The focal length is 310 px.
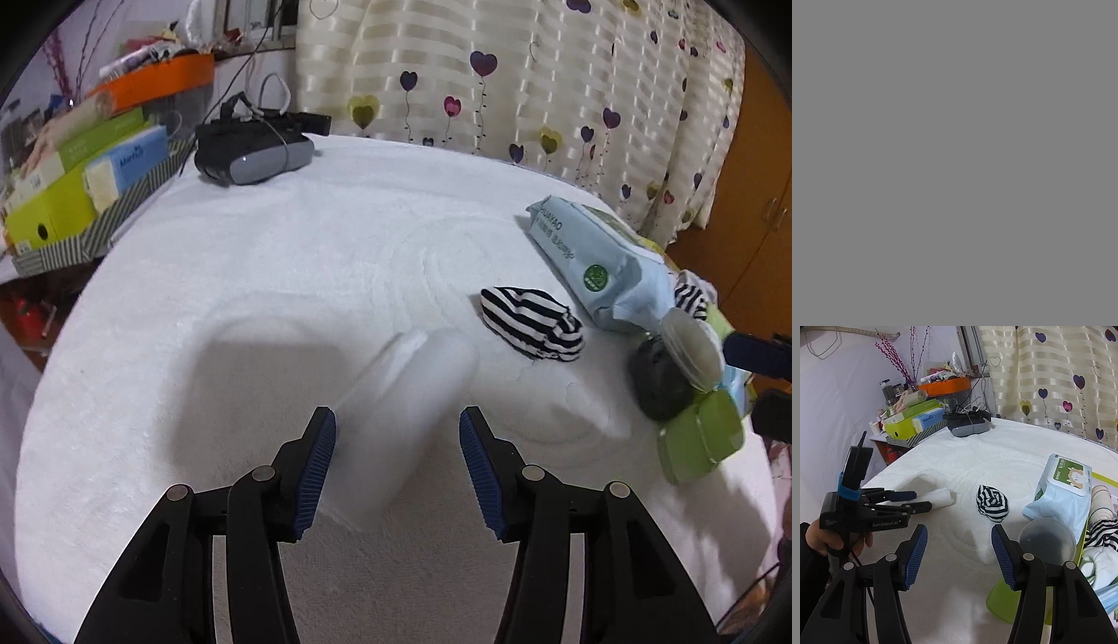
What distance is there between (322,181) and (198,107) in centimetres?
51.5

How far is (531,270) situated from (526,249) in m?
0.036

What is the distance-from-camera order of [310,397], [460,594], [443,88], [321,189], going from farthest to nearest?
[443,88], [321,189], [310,397], [460,594]

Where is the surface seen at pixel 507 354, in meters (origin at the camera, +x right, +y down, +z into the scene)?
(0.070, 0.012, 0.182)

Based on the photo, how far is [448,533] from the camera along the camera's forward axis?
0.366 ft

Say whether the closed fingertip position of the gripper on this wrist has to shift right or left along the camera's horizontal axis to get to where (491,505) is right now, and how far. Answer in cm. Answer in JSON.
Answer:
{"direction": "right", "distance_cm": 2.7}

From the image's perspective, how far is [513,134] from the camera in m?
0.547

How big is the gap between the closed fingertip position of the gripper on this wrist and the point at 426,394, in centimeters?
2.0

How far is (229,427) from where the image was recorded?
0.126 metres

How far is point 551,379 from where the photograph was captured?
6.86 inches

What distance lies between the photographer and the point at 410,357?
0.157 m

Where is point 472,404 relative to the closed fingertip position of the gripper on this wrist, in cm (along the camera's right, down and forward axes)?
(4.1, 0.2, 2.6)

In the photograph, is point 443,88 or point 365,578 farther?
point 443,88

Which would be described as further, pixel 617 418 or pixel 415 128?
pixel 415 128

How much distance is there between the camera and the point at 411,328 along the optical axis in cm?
18.2

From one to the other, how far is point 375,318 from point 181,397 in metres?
0.123

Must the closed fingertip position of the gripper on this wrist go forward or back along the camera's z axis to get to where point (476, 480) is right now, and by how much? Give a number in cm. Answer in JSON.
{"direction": "back", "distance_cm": 4.1}

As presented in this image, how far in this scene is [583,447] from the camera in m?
0.146

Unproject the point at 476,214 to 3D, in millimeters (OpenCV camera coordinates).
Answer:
(86, -129, 299)

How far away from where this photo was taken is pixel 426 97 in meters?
0.491

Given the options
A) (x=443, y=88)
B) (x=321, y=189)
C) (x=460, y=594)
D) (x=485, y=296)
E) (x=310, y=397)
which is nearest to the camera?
(x=460, y=594)

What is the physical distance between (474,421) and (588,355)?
14.6cm

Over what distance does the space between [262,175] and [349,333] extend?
0.790 ft

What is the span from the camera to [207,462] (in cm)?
11.3

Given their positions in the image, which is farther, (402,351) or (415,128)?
(415,128)

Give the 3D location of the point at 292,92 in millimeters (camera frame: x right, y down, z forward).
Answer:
(-187, -436, 395)

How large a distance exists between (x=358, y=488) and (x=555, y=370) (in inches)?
5.60
